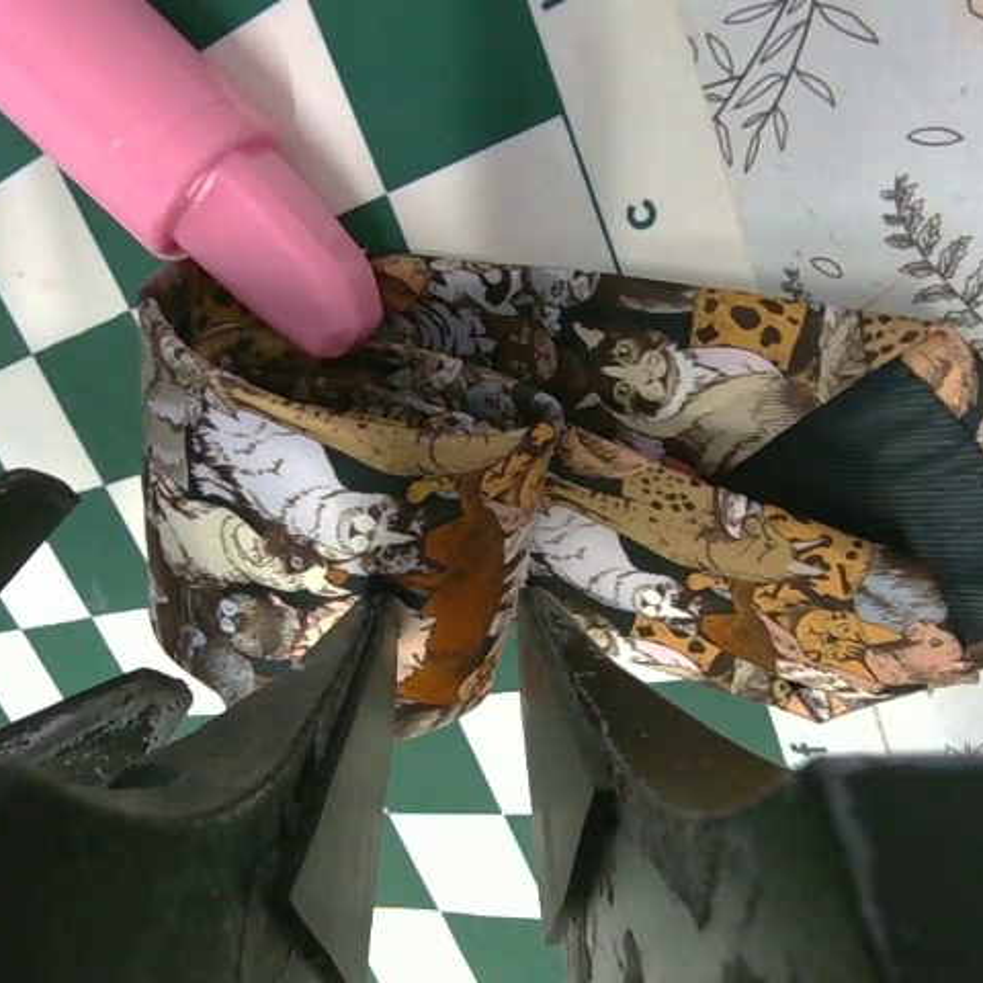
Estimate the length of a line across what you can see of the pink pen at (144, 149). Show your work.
Real span ≈ 3.0 cm
Edge pixels: (98, 199), (216, 74)
Apparent span = √((216 − 98)² + (199 − 74)²) = 172 px
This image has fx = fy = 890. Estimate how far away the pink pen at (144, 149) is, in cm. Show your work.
Depth = focal length × real span ÷ apparent span = 890 × 3.0 ÷ 172 = 15.5 cm
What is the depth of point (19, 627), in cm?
28.1
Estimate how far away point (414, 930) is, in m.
0.27
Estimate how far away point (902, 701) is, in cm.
16.8
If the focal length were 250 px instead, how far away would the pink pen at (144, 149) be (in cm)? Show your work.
Depth = focal length × real span ÷ apparent span = 250 × 3.0 ÷ 172 = 4.4 cm
